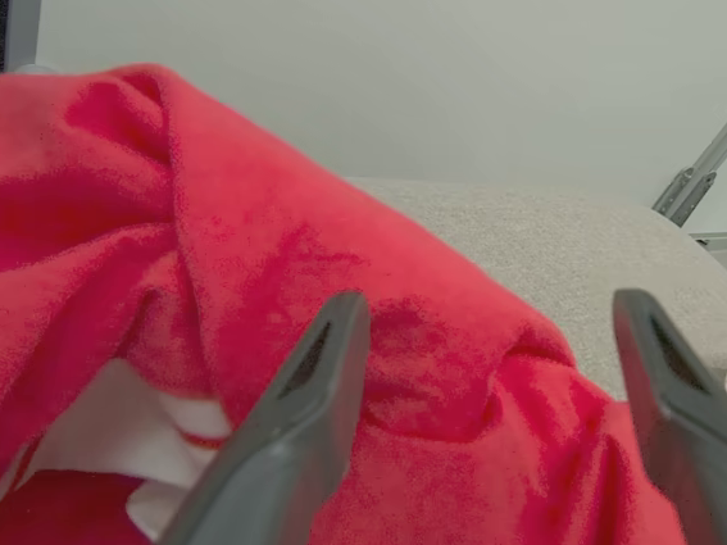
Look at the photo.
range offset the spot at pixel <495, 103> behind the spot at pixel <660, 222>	239 mm
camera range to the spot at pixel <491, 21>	665 mm
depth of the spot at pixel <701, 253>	494 mm
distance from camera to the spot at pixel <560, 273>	372 mm
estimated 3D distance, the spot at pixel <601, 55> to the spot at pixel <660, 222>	335 mm
